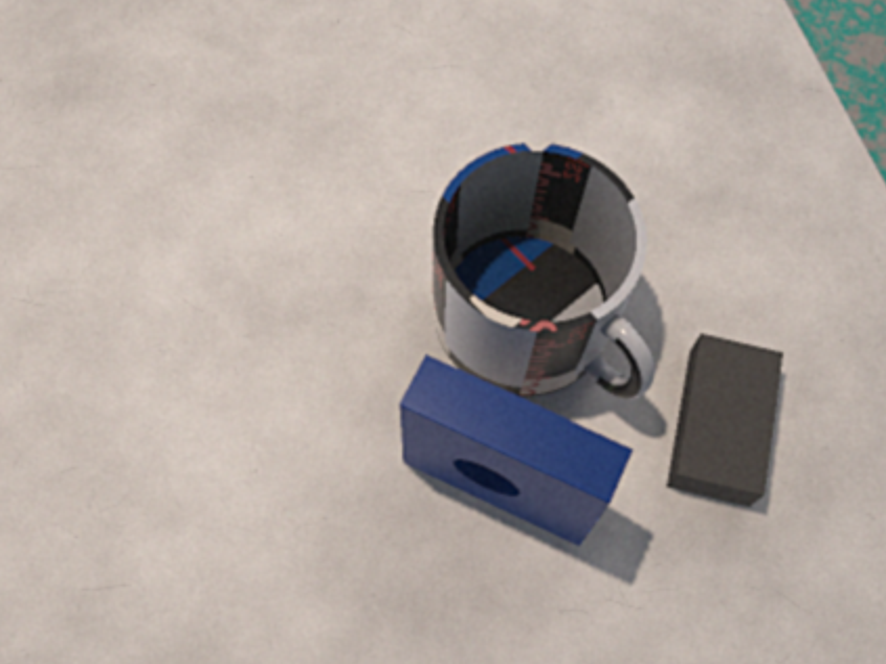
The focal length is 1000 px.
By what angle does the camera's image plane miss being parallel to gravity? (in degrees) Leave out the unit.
66
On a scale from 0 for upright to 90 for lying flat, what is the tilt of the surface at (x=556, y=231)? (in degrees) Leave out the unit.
3
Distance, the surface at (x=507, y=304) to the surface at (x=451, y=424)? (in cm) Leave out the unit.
11.3
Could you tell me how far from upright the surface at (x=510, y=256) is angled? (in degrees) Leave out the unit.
90
